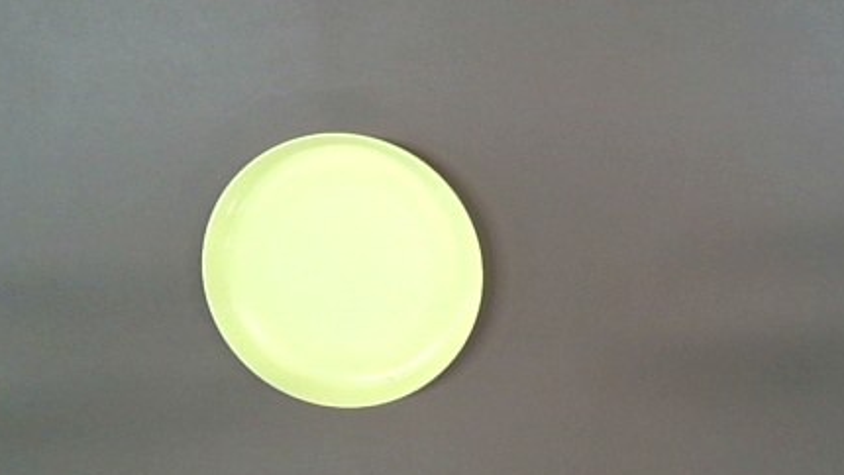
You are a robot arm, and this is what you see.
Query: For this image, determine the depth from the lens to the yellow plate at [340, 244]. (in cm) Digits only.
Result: 51.1
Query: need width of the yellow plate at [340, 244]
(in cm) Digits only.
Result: 18.7
